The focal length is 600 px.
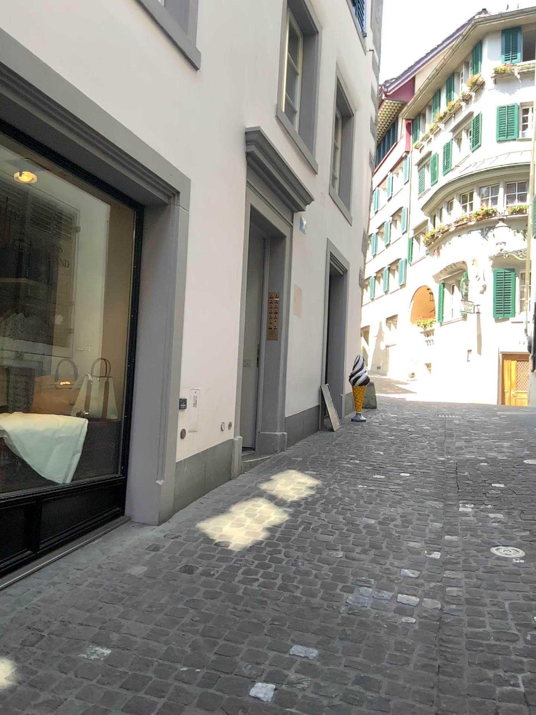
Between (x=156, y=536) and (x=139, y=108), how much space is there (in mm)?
2497

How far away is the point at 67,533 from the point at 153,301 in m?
1.50

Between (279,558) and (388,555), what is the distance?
62 centimetres

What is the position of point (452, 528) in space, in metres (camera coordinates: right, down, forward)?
(1.17, 1.10, 3.81)

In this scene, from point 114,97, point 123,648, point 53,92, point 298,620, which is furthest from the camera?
point 114,97

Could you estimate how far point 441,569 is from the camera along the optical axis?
315cm

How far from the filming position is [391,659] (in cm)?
231

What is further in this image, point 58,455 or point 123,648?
point 58,455

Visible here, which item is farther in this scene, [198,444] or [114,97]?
[198,444]

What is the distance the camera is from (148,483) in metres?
3.78

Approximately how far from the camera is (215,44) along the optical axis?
4.48 metres

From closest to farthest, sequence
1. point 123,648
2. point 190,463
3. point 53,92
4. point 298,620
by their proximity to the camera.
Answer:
point 123,648 < point 298,620 < point 53,92 < point 190,463

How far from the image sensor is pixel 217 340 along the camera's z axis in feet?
15.0

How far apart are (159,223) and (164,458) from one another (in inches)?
59.9

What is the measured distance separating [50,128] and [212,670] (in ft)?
8.25

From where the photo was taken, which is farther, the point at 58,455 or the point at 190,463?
the point at 190,463

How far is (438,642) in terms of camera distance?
8.00ft

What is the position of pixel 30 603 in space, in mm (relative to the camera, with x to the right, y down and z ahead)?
(-1054, 1095, 2637)

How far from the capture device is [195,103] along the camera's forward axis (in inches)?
164

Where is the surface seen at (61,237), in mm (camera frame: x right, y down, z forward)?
(-1494, -848, 4289)

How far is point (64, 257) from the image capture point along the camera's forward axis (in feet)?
14.0

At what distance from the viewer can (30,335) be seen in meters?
4.31

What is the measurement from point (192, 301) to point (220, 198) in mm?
996
